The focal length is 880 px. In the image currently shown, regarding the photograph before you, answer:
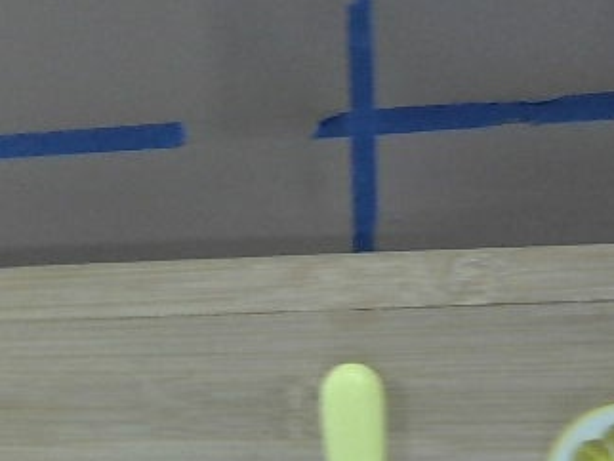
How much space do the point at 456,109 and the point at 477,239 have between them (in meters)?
0.05

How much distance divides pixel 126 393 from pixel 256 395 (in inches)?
1.99

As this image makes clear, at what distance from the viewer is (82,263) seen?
35.3cm

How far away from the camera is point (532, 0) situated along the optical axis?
0.31m

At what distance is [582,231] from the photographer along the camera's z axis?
30.8cm

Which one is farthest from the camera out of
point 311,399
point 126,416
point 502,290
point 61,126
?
point 61,126

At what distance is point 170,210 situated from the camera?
0.36 meters

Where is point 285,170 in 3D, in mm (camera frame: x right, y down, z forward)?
(-8, -23, 342)

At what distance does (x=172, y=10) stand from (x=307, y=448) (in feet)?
0.58

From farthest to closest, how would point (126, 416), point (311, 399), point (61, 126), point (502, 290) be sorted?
1. point (61, 126)
2. point (126, 416)
3. point (311, 399)
4. point (502, 290)

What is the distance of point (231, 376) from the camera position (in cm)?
33.4

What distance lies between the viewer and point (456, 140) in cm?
32.1

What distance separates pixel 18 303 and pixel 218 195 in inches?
3.39

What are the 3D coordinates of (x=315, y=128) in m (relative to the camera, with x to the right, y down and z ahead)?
(0.003, -0.039, 0.337)

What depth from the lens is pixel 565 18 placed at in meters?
0.31

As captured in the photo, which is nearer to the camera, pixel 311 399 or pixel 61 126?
pixel 311 399

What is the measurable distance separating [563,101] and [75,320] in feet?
0.66

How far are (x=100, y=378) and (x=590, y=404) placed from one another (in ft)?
0.59

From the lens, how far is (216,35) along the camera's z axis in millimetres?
348

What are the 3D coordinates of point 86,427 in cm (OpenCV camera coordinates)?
(-8.1, 7.3, 35.1)

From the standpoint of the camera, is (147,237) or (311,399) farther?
(147,237)

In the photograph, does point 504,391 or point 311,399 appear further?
point 311,399

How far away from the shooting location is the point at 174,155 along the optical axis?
1.165 ft
